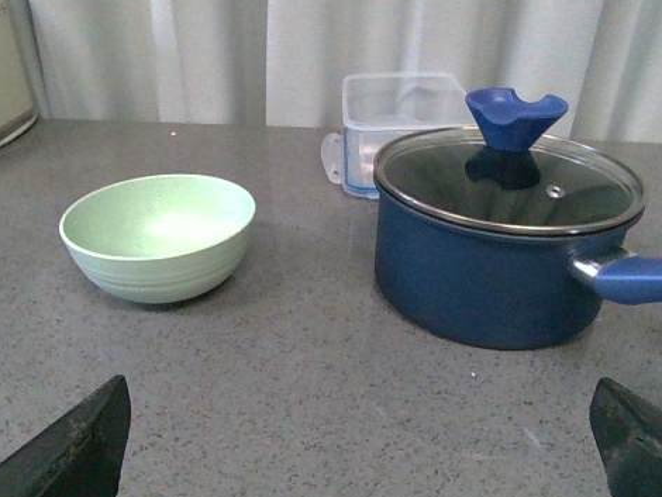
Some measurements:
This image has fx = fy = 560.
**Question:** Is the separation between pixel 266,473 and the camera under 6 inches?
**Answer:** no

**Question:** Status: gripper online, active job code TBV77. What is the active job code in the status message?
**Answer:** The active job code is TBV77.

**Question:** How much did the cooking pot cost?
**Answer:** Can't tell from the photo.

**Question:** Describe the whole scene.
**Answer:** A pale green bowl sits on the left of a speckled grey surface, with a dark blue lidded pot on the right. A clear plastic container stands behind the pot, and a pale curtain-like backdrop hangs at the back. Dark gripper fingers show at the lower left and right edges.

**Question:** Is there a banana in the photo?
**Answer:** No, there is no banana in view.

